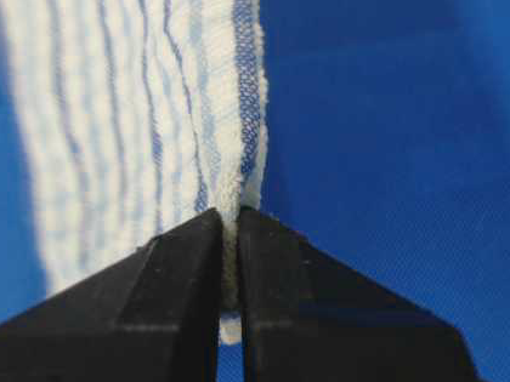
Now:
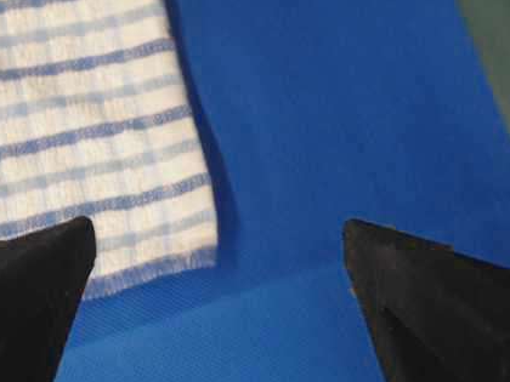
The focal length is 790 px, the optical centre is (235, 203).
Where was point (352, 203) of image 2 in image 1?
out of view
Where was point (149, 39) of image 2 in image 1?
out of view
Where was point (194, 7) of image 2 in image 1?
out of view
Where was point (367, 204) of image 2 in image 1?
out of view
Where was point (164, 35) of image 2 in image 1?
out of view
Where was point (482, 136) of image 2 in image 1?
out of view
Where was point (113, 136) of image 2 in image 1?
out of view
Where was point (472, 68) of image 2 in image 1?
out of view
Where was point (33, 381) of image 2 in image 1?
on the gripper
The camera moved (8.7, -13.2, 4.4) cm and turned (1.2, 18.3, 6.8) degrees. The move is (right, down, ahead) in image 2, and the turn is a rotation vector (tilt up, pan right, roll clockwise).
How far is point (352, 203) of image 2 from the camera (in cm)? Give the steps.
Same point in image 1: out of view, so can't triangulate
Estimated depth ≈ 30.4 cm
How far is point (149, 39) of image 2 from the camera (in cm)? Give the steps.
Same point in image 1: out of view, so can't triangulate
Estimated depth ≈ 30.2 cm
